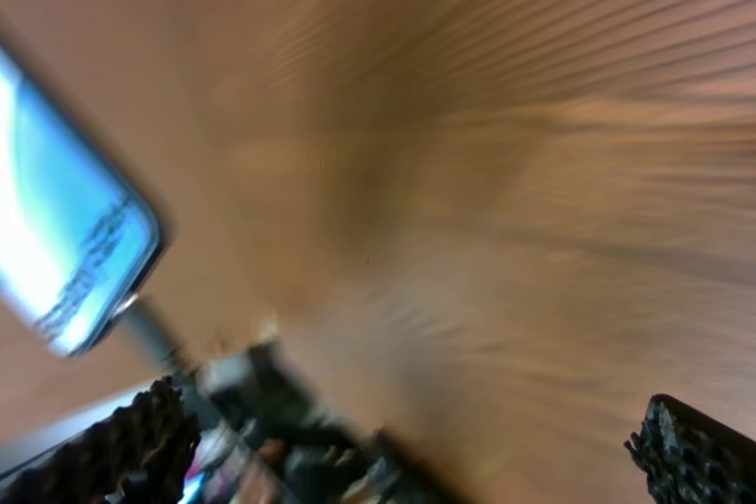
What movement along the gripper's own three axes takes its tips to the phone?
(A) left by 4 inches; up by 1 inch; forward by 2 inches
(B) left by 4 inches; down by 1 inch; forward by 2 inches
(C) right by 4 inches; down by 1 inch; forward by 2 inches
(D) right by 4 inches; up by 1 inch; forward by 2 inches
A
